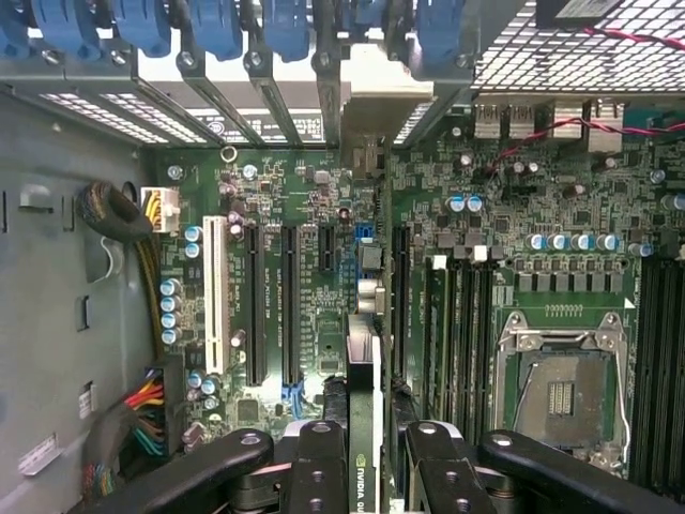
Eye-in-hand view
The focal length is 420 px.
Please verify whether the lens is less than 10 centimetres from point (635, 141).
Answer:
no
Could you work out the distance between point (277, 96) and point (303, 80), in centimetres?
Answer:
1.9
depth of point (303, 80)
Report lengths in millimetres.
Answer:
132
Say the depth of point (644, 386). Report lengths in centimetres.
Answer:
24.3
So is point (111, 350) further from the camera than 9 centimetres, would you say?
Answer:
yes
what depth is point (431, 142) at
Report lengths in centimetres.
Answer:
23.3
